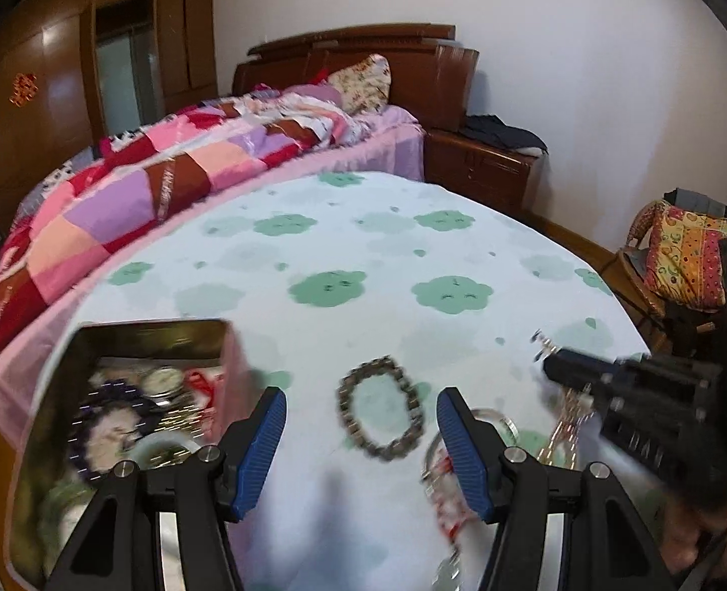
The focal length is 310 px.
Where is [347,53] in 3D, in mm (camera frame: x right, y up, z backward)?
(-86, 1435, -1417)

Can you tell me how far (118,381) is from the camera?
0.158m

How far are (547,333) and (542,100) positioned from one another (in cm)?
155.7

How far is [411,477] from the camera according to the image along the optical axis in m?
0.147

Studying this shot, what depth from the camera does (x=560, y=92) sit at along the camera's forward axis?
41.06 inches

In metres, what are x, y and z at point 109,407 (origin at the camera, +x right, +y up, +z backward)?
(-0.185, -0.078, -0.157)

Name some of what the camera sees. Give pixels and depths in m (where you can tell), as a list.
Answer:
- necklace [565,424]
- metal tin [156,331]: 0.175 m
- grey bead bracelet [381,409]

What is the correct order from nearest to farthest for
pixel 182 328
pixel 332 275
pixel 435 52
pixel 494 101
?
pixel 182 328 → pixel 332 275 → pixel 435 52 → pixel 494 101

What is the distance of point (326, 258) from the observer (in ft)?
0.944

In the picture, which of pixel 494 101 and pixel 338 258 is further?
pixel 494 101

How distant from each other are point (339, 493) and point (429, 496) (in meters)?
0.049

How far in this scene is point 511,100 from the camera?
1.231 m

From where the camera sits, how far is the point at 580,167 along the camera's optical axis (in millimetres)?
1199

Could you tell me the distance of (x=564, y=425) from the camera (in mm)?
160

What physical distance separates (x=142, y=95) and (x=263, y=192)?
11.687 feet

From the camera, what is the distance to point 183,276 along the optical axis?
26.9 cm

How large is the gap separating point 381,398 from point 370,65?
1.671 meters

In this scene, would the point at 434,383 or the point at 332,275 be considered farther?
the point at 332,275
